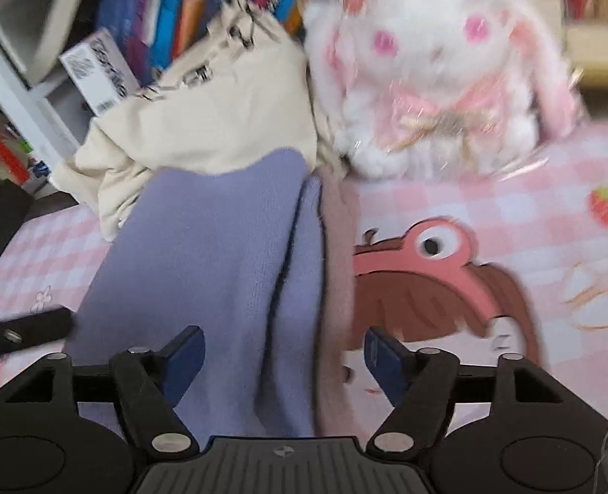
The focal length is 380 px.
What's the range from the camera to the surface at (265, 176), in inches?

9.8 inches

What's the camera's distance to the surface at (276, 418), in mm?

149 millimetres

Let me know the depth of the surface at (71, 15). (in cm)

29.7 centimetres

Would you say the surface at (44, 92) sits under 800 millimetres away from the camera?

yes

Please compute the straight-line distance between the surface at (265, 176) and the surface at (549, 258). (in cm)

19.7 centimetres

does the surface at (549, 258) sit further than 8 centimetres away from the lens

yes

